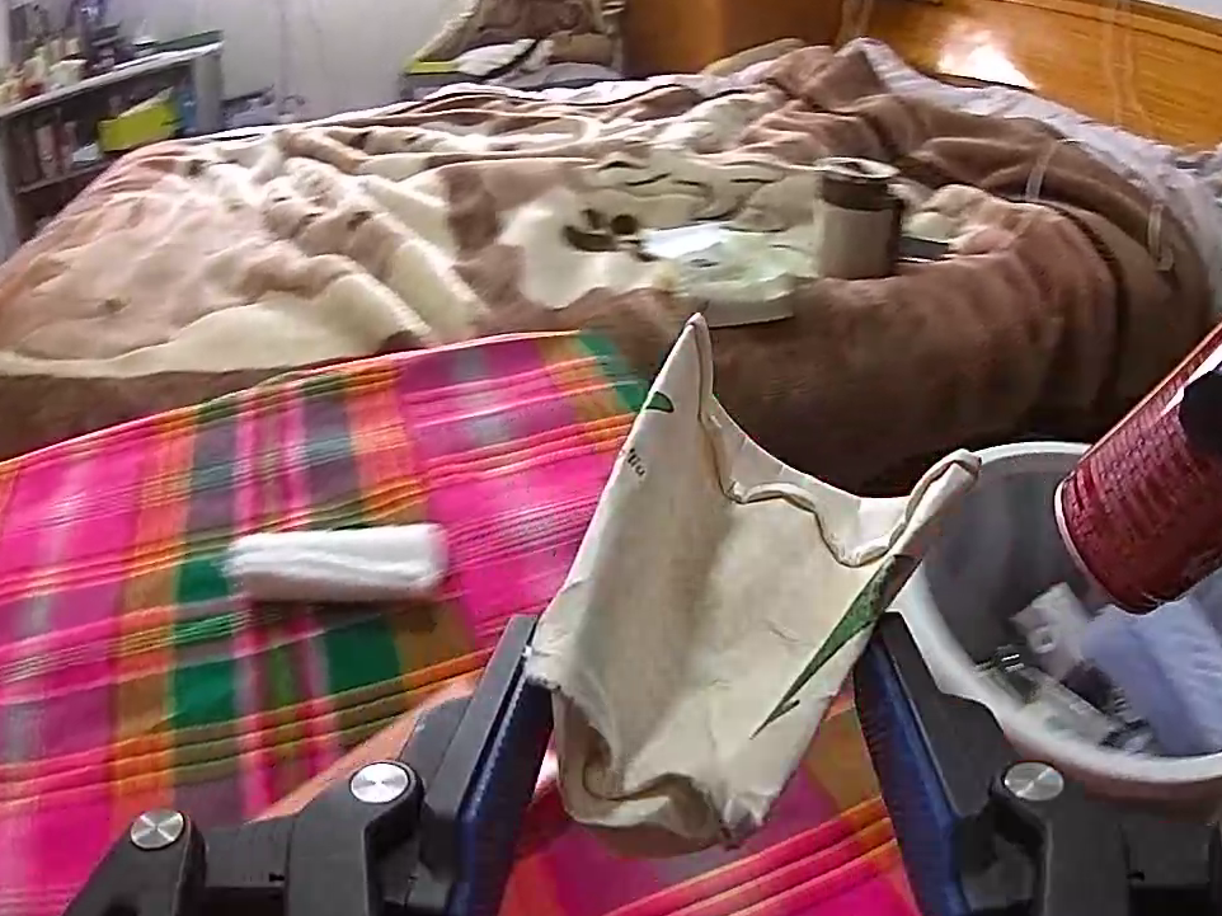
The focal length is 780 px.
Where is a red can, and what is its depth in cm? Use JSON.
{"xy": [1178, 482], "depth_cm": 16.2}
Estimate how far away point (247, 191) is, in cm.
102.7
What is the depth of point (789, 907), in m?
0.216
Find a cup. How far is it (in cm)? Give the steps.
Location: (854, 215)
Edges: (823, 219), (901, 222)
Apparent size = sqrt((901 - 823)**2 + (222 - 219)**2) = 78 px
Real size ~ 8.3 cm
Depth = focal length * real size / apparent size = 780 * 8.3 / 78 = 83.0 cm
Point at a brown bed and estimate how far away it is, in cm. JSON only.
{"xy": [530, 215], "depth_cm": 84.6}
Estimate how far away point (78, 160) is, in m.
1.617
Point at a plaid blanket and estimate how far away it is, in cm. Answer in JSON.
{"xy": [84, 685], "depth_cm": 25.2}
